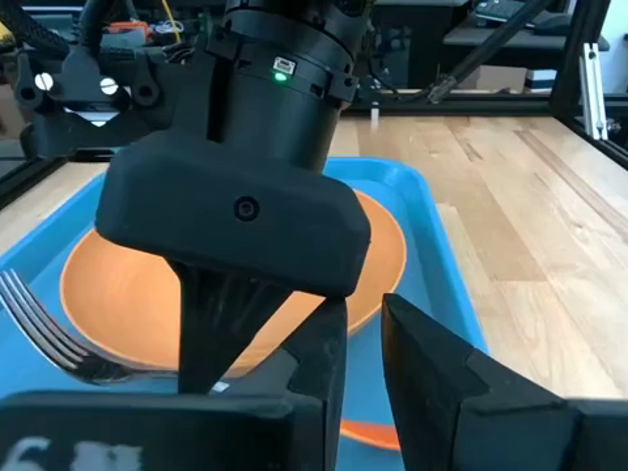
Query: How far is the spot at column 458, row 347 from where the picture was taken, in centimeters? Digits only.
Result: 7.3
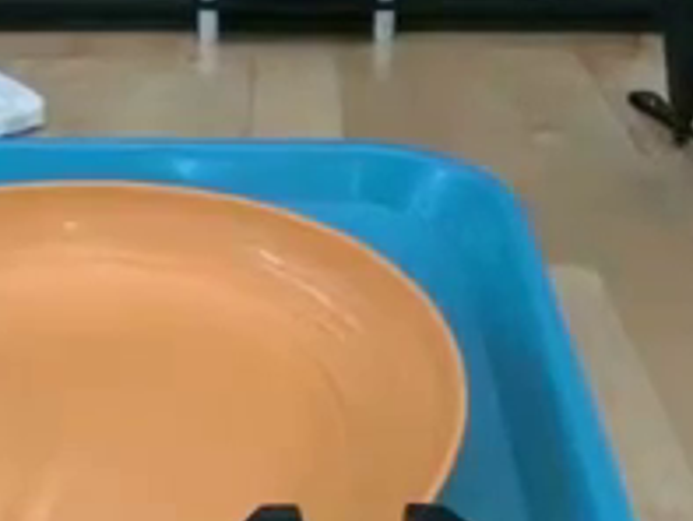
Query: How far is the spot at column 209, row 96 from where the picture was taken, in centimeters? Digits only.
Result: 62.5
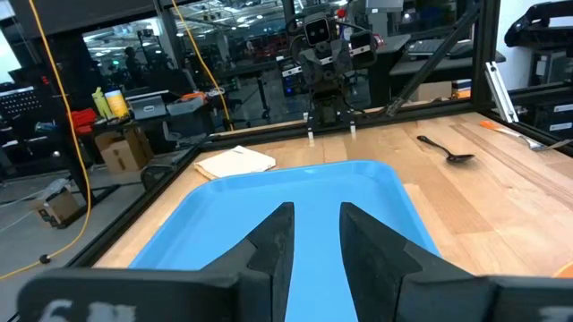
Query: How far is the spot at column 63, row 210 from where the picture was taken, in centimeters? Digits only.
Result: 239.5
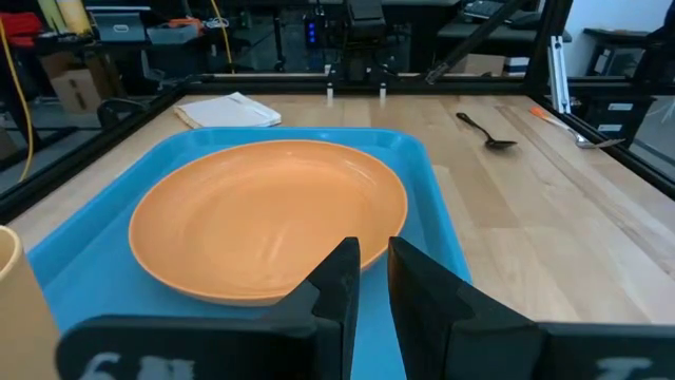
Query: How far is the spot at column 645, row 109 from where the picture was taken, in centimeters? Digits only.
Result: 71.5
